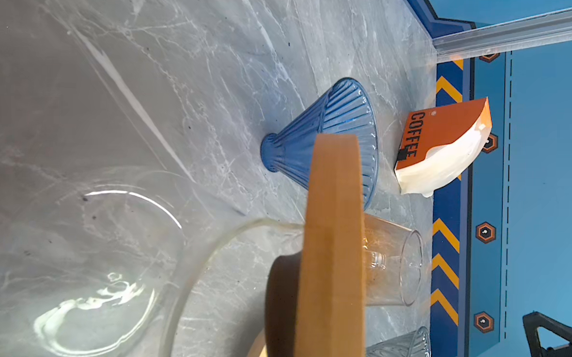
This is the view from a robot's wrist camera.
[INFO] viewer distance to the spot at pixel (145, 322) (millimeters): 202
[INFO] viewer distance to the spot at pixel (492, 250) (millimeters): 691
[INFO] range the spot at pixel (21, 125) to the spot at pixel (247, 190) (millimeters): 138
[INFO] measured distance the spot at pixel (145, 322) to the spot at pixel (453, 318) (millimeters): 770
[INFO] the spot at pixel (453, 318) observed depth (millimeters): 741
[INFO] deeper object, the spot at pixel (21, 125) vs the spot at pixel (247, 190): spot at pixel (247, 190)
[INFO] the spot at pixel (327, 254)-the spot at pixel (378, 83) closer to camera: spot at pixel (327, 254)
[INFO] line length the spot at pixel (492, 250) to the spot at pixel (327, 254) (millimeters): 797
